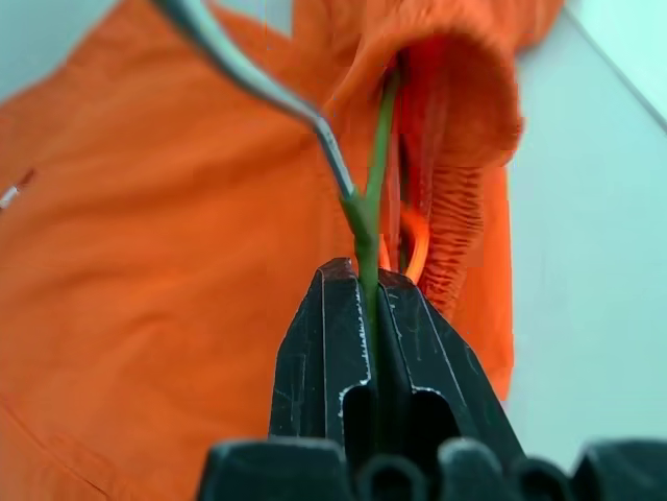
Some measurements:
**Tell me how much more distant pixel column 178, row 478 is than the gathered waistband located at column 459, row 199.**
4.5 cm farther.

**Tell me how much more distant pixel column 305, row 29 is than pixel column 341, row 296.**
17.5 cm farther.

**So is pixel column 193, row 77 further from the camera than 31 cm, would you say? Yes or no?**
No

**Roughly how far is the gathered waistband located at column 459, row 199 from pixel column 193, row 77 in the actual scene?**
My estimate is 17.4 cm.

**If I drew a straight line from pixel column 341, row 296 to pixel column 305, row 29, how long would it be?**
About 22.6 cm apart.

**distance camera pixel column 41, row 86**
Roughly 22.5 cm.

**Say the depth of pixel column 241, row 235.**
Around 20.3 cm.

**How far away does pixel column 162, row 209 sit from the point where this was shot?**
The camera is 20.7 cm from pixel column 162, row 209.

